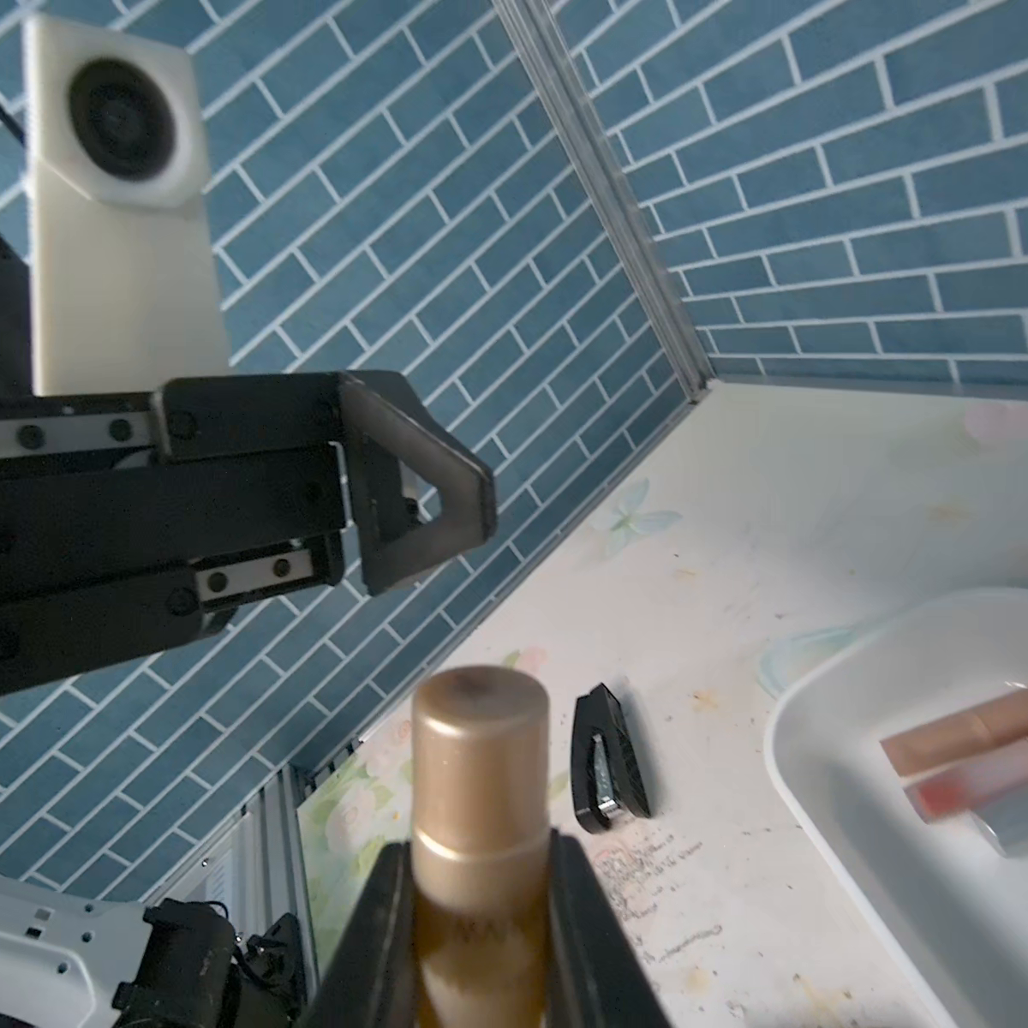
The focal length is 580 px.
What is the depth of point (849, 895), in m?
0.309
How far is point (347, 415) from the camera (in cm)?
17.4
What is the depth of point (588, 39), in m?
0.588
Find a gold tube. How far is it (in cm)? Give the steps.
Position in the image: (495, 979)
Opposite edges: (411, 847), (547, 847)
Span in pixels = 547 - 411 = 136 px
Actual span ≈ 1.9 cm
Depth = focal length · actual span / span in pixels = 580 · 1.9 / 136 = 8.1 cm
